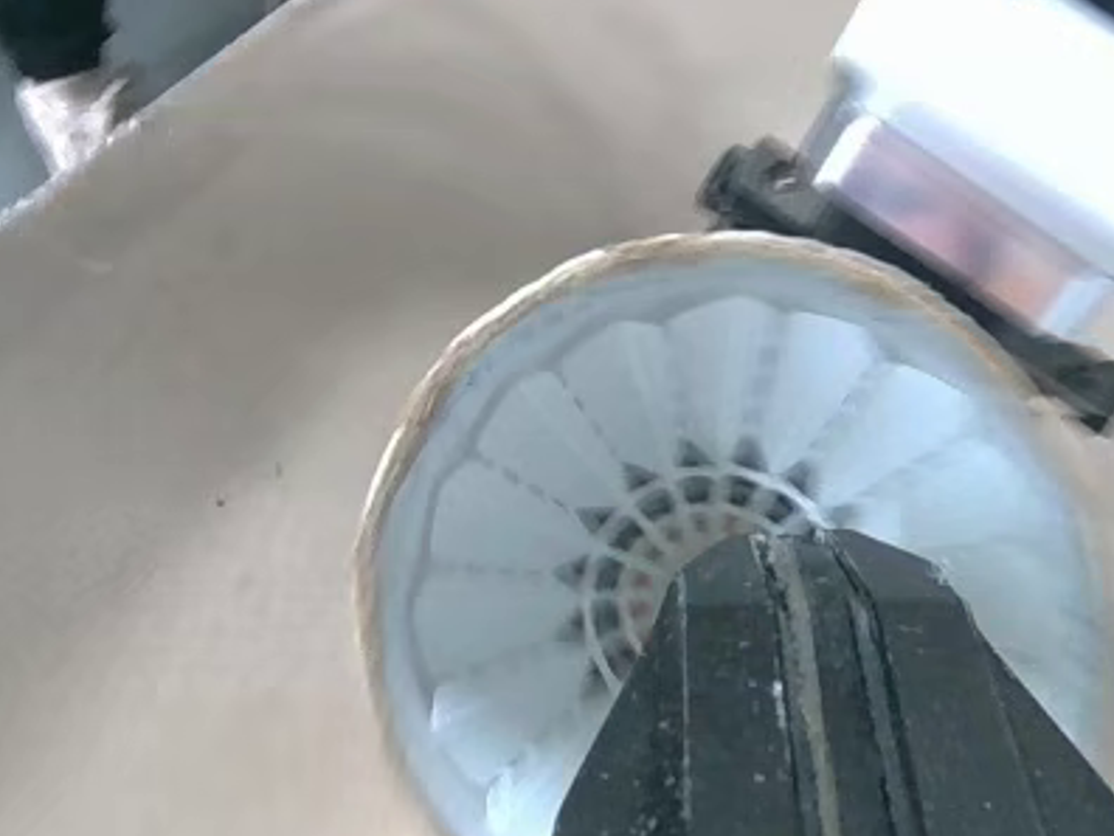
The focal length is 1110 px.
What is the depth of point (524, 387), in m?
0.111
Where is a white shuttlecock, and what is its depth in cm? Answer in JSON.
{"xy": [682, 392], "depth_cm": 11.8}
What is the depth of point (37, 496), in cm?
22.5
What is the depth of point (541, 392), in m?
0.112
